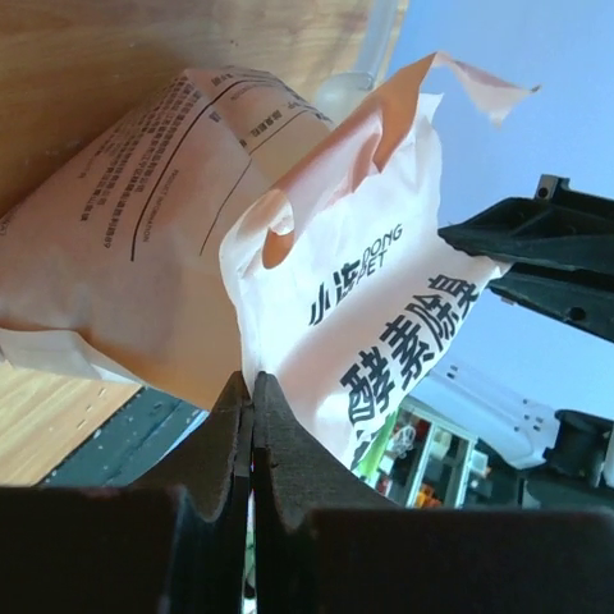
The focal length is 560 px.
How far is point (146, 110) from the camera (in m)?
0.244
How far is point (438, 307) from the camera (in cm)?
20.8
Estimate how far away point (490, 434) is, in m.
0.570
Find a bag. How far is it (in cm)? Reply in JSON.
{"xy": [168, 271], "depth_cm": 19.1}
